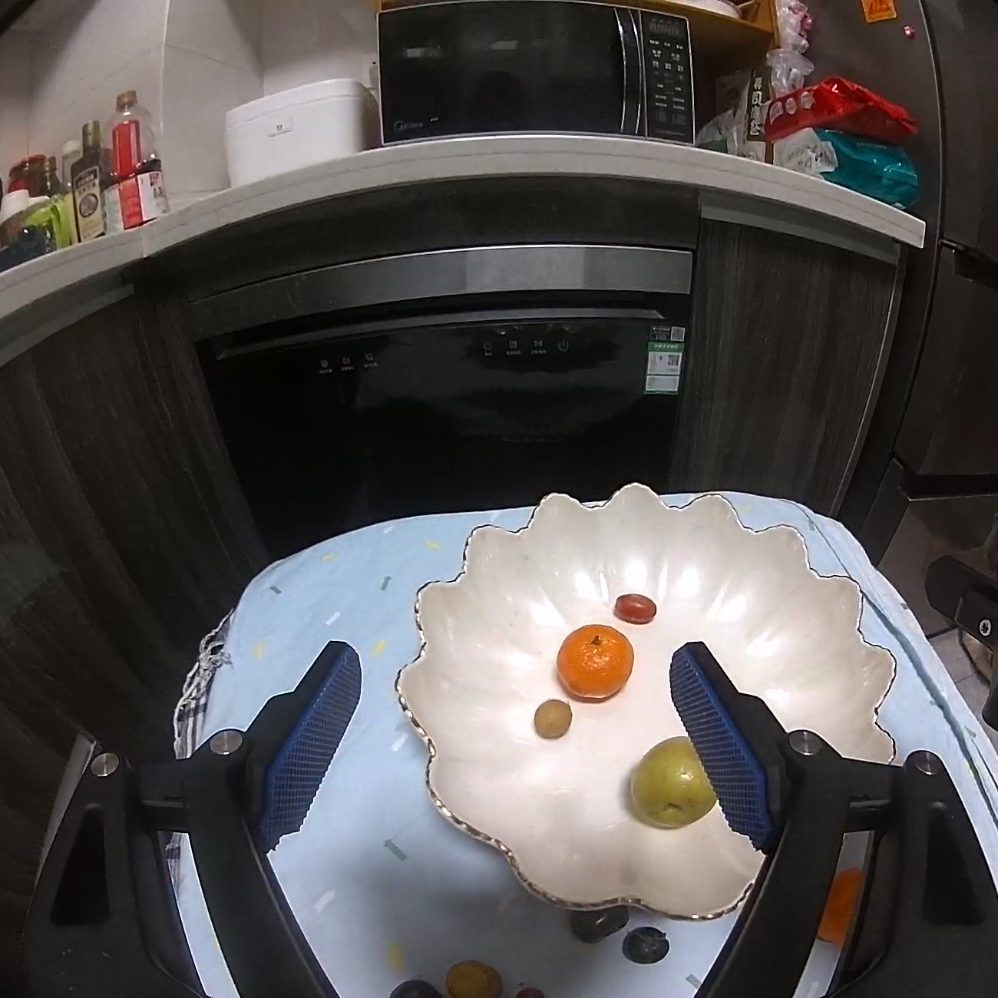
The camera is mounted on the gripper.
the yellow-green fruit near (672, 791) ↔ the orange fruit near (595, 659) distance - 92 mm
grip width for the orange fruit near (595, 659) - 46 mm
